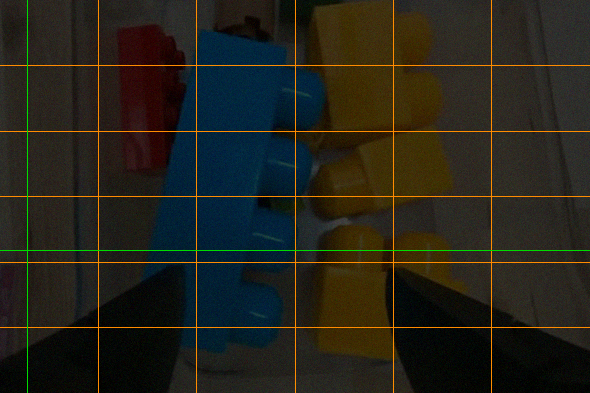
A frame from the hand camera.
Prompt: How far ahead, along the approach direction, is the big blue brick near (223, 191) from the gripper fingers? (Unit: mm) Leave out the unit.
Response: 63

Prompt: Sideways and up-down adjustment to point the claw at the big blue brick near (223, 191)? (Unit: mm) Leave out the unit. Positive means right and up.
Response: -20, +4

